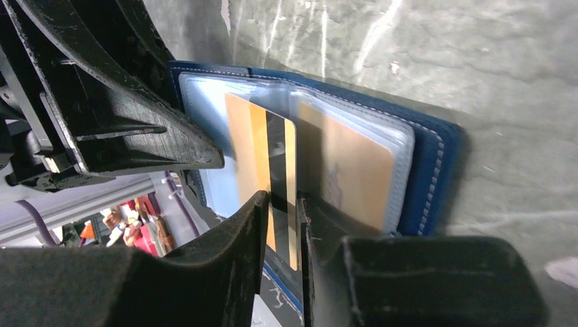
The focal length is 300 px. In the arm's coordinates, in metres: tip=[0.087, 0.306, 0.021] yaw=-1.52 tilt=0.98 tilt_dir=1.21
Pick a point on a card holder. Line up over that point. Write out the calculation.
Card holder: at (260, 85)
Where the gripper would land: (282, 199)
Error right in the picture ≈ -0.020 m
Error up in the picture ≈ 0.052 m
Picture right, in the arm's axes = (cos(yaw), sin(yaw)) = (cos(-1.52), sin(-1.52)) = (0.051, -0.999)
Picture up, in the arm's axes = (-sin(yaw), cos(yaw)) = (0.999, 0.051)
Move = error right * picture right + error up * picture up = -0.020 * (0.051, -0.999) + 0.052 * (0.999, 0.051) = (0.051, 0.023) m
Target = tip + move = (0.087, 0.306) + (0.051, 0.023) = (0.138, 0.329) m
Distance to move = sqrt(0.051^2 + 0.023^2) = 0.056 m
Lined up already (within 0.02 m)? 0.056 >= 0.02, so no
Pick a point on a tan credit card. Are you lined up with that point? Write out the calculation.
Tan credit card: at (345, 163)
Where the gripper would land: (282, 199)
Error right in the picture ≈ 0.031 m
Error up in the picture ≈ 0.031 m
Picture right, in the arm's axes = (cos(yaw), sin(yaw)) = (cos(-1.52), sin(-1.52)) = (0.051, -0.999)
Picture up, in the arm's axes = (-sin(yaw), cos(yaw)) = (0.999, 0.051)
Move = error right * picture right + error up * picture up = 0.031 * (0.051, -0.999) + 0.031 * (0.999, 0.051) = (0.033, -0.029) m
Target = tip + move = (0.087, 0.306) + (0.033, -0.029) = (0.120, 0.277) m
Distance to move = sqrt(0.033^2 + (-0.029)^2) = 0.044 m
Lined up (within 0.02 m)? 0.044 >= 0.02, so no
